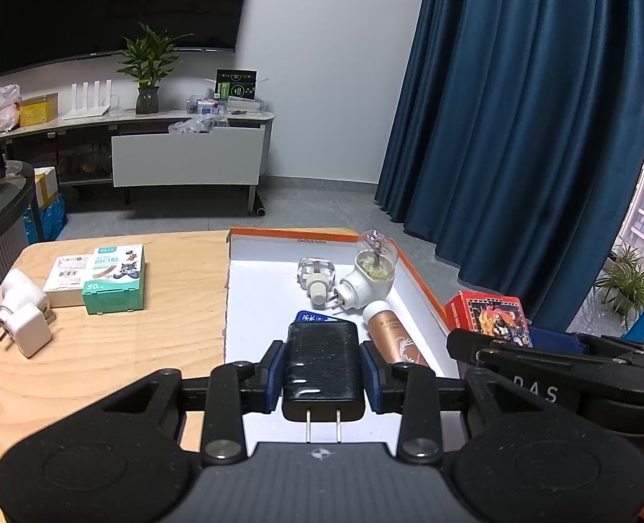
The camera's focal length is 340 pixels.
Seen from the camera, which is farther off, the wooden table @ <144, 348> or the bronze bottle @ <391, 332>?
The bronze bottle is further.

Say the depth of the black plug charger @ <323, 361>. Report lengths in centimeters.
It's 13.9 centimeters away.

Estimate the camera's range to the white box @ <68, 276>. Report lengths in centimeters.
The camera is 32.0 centimeters from the white box @ <68, 276>.

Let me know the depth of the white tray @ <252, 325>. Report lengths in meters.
0.353 meters from the camera.

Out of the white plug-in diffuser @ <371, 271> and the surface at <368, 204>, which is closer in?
the white plug-in diffuser @ <371, 271>

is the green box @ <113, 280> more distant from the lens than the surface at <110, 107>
No.

